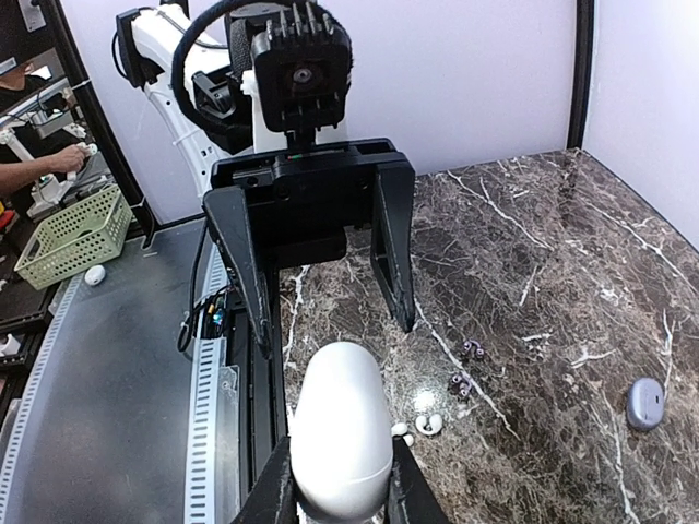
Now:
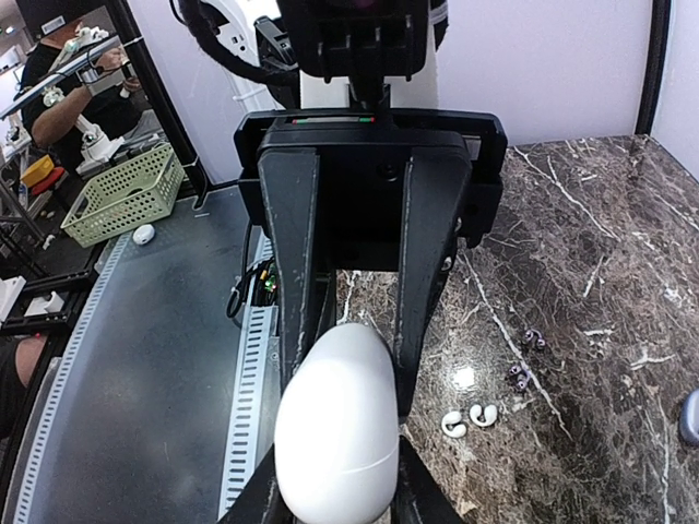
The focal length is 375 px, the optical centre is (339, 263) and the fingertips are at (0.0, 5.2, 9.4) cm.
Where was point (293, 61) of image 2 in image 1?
[225, 109]
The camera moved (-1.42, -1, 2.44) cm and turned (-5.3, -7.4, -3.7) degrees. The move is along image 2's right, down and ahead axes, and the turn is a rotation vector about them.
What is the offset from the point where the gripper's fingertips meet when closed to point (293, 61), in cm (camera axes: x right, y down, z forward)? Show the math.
Match in image 1: (225, 109)
Lens distortion: too large to triangulate
Depth ≈ 21.2 cm
Right of the camera ≈ -2.9 cm
Down from the camera ≈ -12.7 cm
Offset = (right, down, depth) - fingertips = (-2.9, -12.7, 21.2) - (0.0, 5.2, 9.4) = (-2.9, -17.9, 11.8) cm
Between the fingers? no
